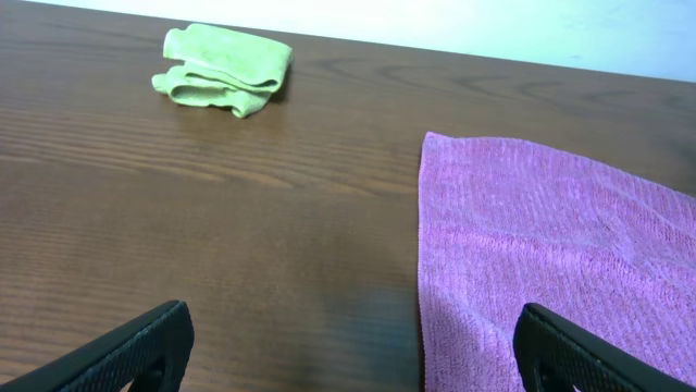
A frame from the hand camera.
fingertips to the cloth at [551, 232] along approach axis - 20 cm
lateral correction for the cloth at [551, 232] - right
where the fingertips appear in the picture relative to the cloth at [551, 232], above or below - below
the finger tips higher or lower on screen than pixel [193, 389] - higher
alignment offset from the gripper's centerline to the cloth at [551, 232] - 18 cm to the right; 9 cm down
